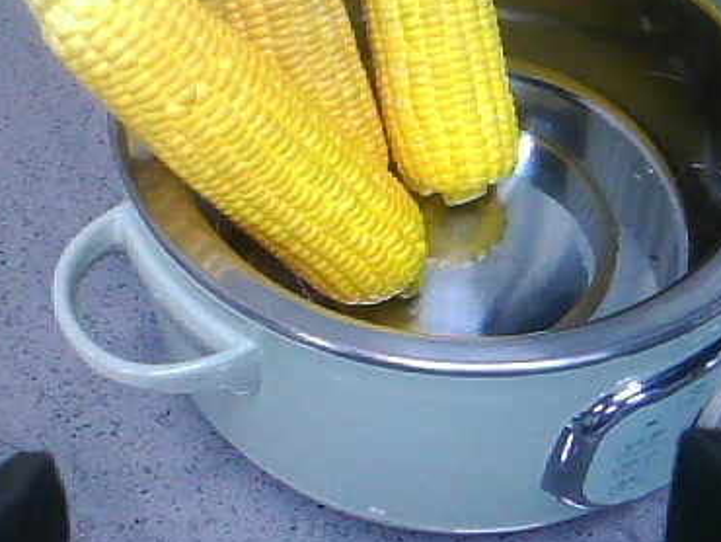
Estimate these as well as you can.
Operator: What distance separates the surface at <410, 225> from the camera? Reply in plain English.
Robot: From the viewpoint of this photo, the surface at <410, 225> is 33.9 cm away.
Operator: I want to know how far the pot at <410, 439> is from the camera. Reply in plain English.
Robot: Measured from the camera, the pot at <410, 439> is 28.7 cm away.
Operator: Check whether the distance from the camera to the surface at <326, 346> exceeds 16 cm. Return a boolean.
Robot: true
Operator: How far away from the viewer does the surface at <583, 78> sit? Reply in plain English.
Robot: The distance between the lens and the surface at <583, 78> is 41.8 cm.
Operator: How far from the camera would you say the surface at <607, 10> is? Reply in plain English.
Robot: Along the camera's viewing axis, the surface at <607, 10> is 39.2 cm out.
Operator: depth check: the surface at <275, 125> beyond the surface at <39, 102>? Return a boolean.
Robot: false
Operator: How far is the surface at <433, 464> from me, looking through this camera? Reply in plain English.
Robot: Along the camera's viewing axis, the surface at <433, 464> is 29.6 cm out.
